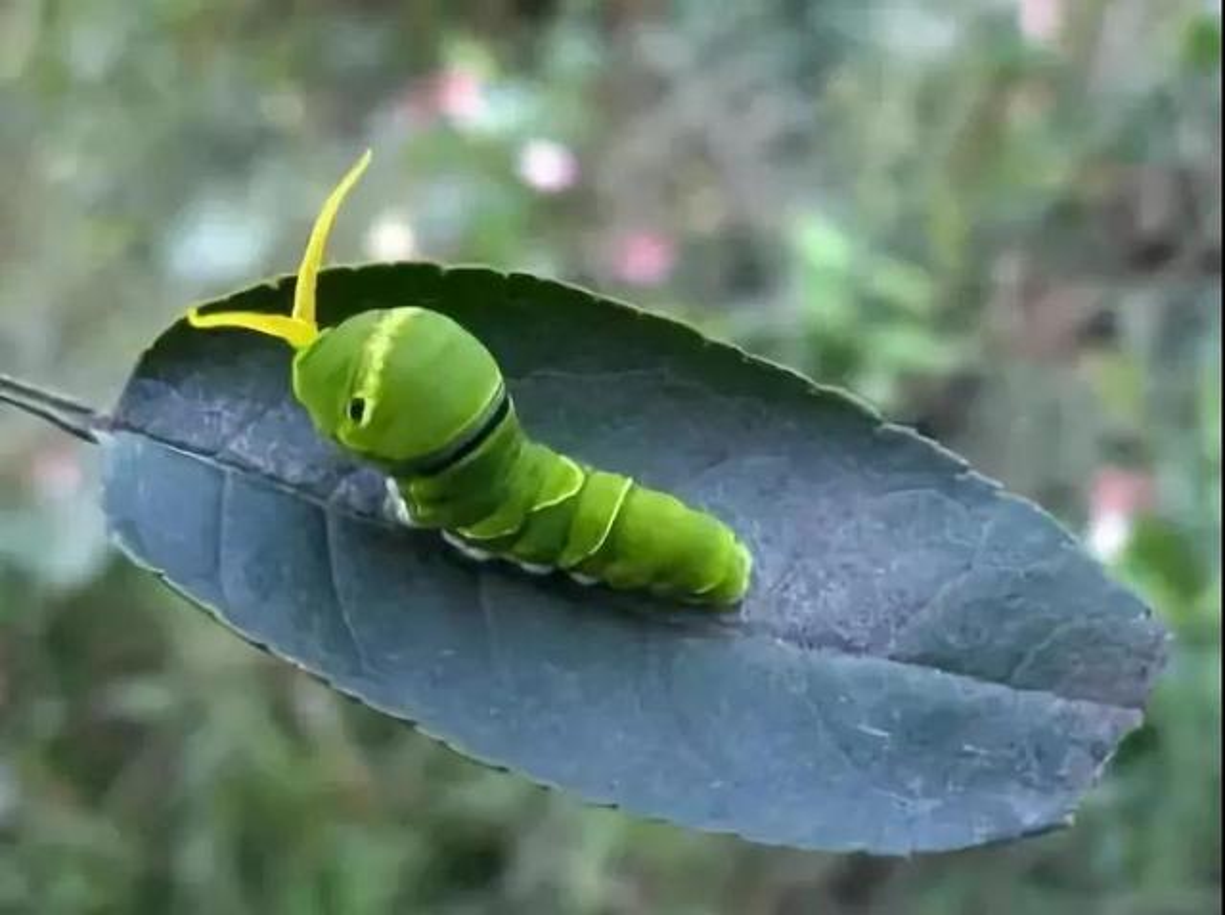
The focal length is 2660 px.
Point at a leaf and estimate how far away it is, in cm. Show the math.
Pixel: (624, 693)
Edges: (111, 433), (1137, 716)
Span in pixels = sqrt((1137 - 111)**2 + (716 - 433)**2) = 1064 px
Actual span ~ 7.7 cm
Distance = focal length * actual span / span in pixels = 2660 * 7.7 / 1064 = 19.2 cm
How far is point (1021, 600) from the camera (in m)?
0.191
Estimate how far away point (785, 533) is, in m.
0.199
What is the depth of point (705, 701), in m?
0.190
